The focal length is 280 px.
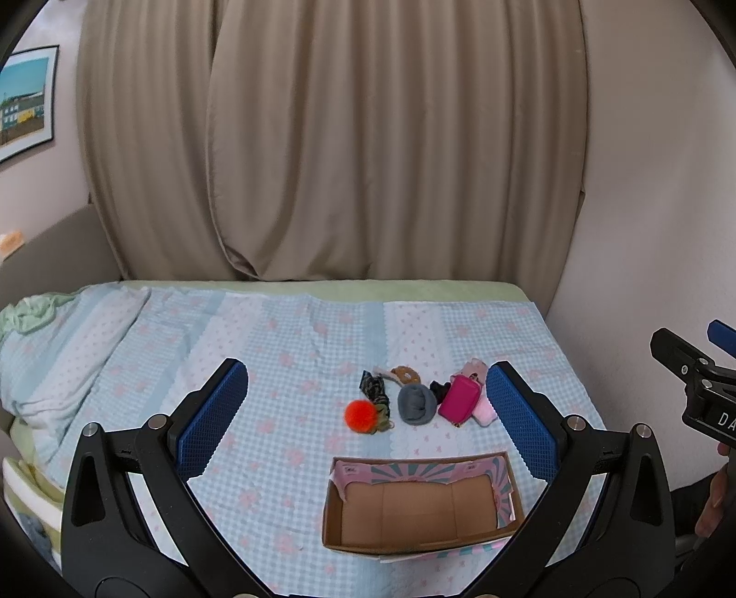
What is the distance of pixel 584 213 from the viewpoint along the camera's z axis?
2.622ft

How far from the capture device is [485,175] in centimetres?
86.3

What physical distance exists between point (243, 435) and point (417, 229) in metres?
0.85

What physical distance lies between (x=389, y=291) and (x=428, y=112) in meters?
0.64

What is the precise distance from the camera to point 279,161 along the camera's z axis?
76.9 cm

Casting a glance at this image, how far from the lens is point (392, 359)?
78.0 cm

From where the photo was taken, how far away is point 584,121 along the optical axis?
66.3 centimetres

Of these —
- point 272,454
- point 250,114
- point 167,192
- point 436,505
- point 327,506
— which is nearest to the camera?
point 327,506

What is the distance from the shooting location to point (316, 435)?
0.59 metres

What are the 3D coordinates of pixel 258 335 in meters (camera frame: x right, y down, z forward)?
(-0.353, 0.165, 0.857)

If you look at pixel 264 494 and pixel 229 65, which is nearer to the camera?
pixel 264 494

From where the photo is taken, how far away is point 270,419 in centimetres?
61.4

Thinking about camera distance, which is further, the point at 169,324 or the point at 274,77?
the point at 169,324

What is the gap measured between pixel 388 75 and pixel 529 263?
0.85 m

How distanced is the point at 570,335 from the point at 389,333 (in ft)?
2.39

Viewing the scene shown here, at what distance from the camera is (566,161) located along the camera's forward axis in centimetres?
76.0

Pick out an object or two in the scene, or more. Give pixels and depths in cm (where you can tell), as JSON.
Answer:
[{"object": "cardboard box", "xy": [421, 541]}, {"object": "bed", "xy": [284, 341], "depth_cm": 83.8}]

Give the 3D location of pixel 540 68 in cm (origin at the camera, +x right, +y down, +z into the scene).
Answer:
(57.7, -72.0, 60.7)
